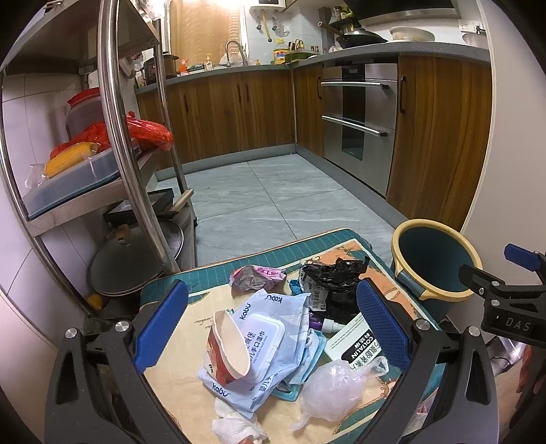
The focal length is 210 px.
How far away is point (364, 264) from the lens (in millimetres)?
312

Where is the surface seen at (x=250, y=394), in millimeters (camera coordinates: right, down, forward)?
(-23, 198, 185)

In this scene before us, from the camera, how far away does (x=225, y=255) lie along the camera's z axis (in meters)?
0.798

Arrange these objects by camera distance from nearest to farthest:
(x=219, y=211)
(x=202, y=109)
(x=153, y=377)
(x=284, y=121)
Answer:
(x=153, y=377)
(x=219, y=211)
(x=202, y=109)
(x=284, y=121)

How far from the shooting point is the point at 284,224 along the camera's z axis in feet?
3.097

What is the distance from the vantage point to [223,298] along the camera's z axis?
0.368m

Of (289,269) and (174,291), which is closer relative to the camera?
(174,291)

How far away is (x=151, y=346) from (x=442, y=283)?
668 mm

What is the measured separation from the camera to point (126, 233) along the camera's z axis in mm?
470

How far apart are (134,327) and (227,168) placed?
1.620 m

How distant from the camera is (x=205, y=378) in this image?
21.6cm

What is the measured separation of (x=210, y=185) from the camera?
134.9 centimetres

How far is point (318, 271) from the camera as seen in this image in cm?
30.0

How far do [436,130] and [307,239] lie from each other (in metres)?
0.574

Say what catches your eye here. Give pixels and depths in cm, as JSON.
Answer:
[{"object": "crushed paper cup", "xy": [228, 345], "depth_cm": 20.7}, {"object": "white-blue wipes pack", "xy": [263, 342], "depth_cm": 25.0}, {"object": "black plastic bag", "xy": [336, 277], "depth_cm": 29.4}]

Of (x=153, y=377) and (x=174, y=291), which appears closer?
(x=174, y=291)

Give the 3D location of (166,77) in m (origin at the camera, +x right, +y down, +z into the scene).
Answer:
(-0.825, -1.166, 1.211)

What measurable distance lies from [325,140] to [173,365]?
4.382 ft
